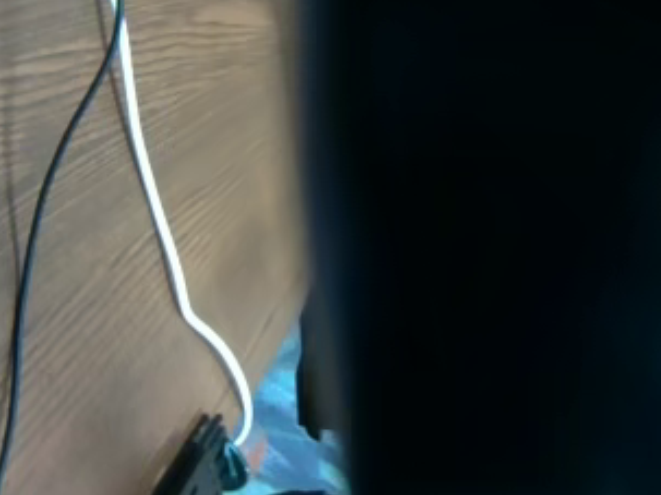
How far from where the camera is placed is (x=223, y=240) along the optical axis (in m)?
0.787

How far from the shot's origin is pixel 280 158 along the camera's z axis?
37.46 inches

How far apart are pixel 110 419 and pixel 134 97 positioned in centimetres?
26.0

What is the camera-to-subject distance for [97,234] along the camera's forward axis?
1.882ft

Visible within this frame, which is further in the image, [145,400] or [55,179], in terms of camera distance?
[145,400]

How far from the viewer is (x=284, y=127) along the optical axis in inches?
38.24

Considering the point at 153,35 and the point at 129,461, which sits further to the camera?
the point at 153,35

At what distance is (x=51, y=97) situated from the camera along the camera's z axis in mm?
526

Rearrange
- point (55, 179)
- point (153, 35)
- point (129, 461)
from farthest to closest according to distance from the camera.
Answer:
1. point (153, 35)
2. point (129, 461)
3. point (55, 179)

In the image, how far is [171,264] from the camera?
678mm

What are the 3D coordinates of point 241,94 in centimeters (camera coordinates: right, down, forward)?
(-9.9, -17.7, 83.9)

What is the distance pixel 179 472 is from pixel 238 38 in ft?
1.543

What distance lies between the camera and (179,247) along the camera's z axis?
69.8 cm

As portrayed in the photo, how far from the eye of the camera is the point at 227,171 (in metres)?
0.802

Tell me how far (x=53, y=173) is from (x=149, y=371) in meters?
0.197

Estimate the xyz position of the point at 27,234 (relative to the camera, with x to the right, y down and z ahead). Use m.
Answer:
(-0.193, -0.010, 0.502)

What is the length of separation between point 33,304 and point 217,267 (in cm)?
27.1

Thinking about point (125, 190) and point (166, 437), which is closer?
point (125, 190)

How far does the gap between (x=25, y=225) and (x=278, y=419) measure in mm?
483

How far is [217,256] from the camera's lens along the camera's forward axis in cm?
76.9

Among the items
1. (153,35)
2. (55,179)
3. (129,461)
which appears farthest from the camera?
(153,35)

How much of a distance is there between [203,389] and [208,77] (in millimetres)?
316

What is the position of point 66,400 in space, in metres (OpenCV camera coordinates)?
(-0.179, 0.105, 0.539)
